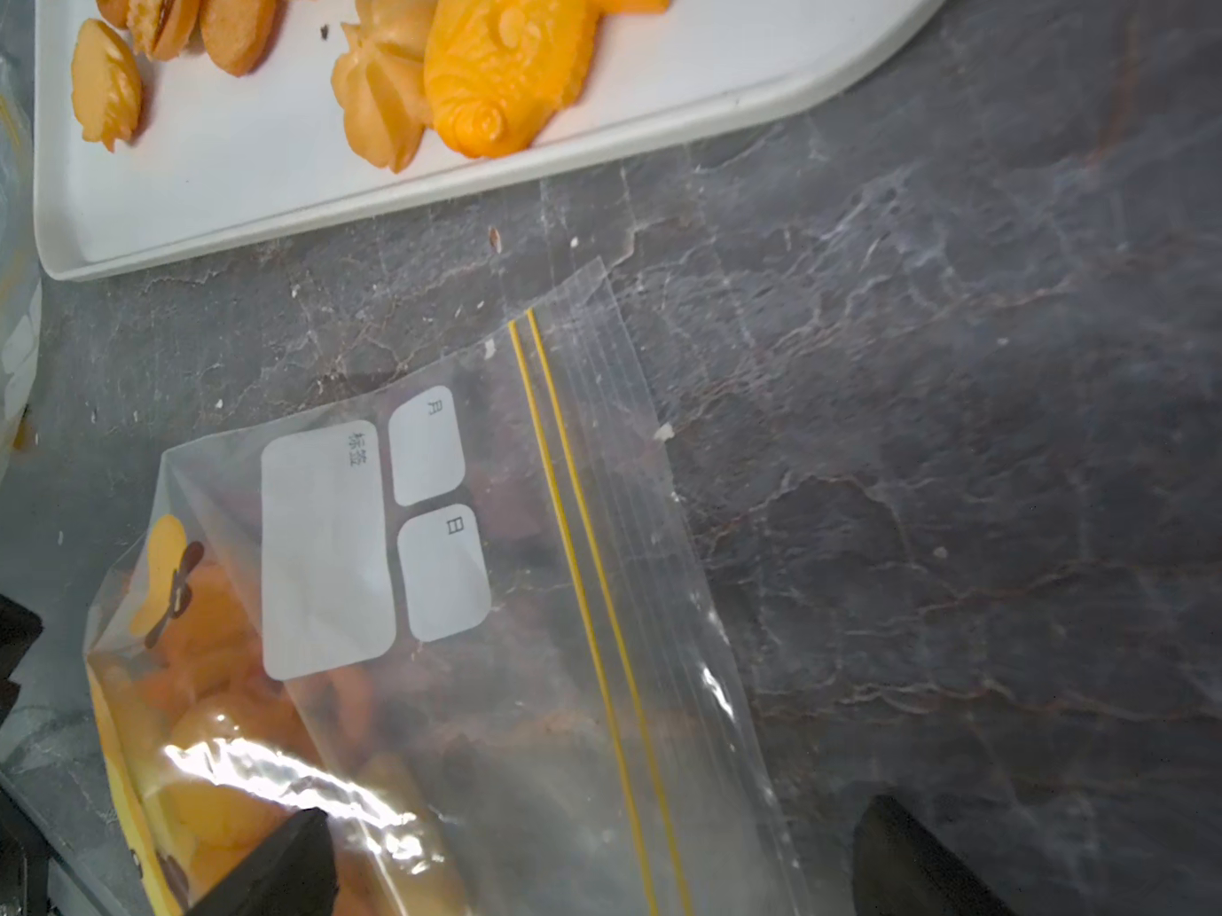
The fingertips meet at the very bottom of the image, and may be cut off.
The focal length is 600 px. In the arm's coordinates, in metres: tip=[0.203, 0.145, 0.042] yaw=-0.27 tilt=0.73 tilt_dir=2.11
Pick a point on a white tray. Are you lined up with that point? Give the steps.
White tray: pixel (241, 168)
Spot straight below the gripper: (682, 774)
Error right in the picture ≈ -0.163 m
Error up in the picture ≈ 0.165 m
Picture right, in the arm's axes = (cos(yaw), sin(yaw)) = (cos(-0.27), sin(-0.27)) = (0.964, -0.267)
Picture up, in the arm's axes = (-sin(yaw), cos(yaw)) = (0.267, 0.964)
Move = error right * picture right + error up * picture up = -0.163 * (0.964, -0.267) + 0.165 * (0.267, 0.964) = (-0.113, 0.203) m
Target = tip + move = (0.203, 0.145) + (-0.113, 0.203) = (0.090, 0.348) m
Length of the move = sqrt((-0.113)^2 + 0.203^2) = 0.232 m
Lined up (within 0.02 m)? 0.232 >= 0.02, so no
